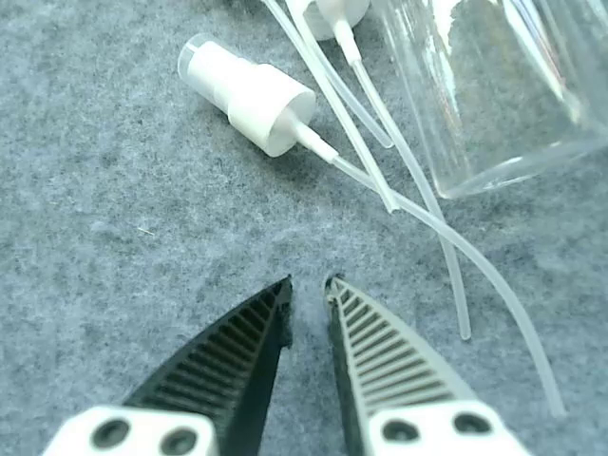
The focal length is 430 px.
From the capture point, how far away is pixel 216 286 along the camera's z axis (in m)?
0.143

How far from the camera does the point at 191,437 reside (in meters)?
0.073

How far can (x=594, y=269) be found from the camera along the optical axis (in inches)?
4.84

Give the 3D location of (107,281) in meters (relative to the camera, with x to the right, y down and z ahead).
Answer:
(-0.069, 0.019, 0.151)

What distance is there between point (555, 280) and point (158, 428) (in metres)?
0.112

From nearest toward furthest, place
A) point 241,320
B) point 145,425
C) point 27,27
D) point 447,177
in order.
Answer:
point 145,425, point 241,320, point 447,177, point 27,27

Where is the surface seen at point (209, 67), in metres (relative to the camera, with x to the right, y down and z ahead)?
(-0.029, -0.048, 0.131)

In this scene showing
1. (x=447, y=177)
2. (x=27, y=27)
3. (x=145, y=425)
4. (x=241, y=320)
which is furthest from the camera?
(x=27, y=27)

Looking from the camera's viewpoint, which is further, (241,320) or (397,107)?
(397,107)

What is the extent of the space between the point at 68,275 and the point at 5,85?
0.259 feet

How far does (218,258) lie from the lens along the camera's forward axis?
144mm

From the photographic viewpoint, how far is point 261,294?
12.2 cm

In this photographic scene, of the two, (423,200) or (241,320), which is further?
(423,200)

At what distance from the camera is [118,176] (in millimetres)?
153

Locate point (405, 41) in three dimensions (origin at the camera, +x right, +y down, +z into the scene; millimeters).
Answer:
(32, -59, 137)

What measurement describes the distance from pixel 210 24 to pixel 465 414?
0.464 ft

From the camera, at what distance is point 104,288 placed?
151mm

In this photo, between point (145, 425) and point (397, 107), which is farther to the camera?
point (397, 107)

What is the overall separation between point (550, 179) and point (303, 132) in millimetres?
74

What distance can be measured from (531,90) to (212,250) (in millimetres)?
112

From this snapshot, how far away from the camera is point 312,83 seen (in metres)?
0.142

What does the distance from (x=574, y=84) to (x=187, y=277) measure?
0.135 m

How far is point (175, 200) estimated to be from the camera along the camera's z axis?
0.486 feet
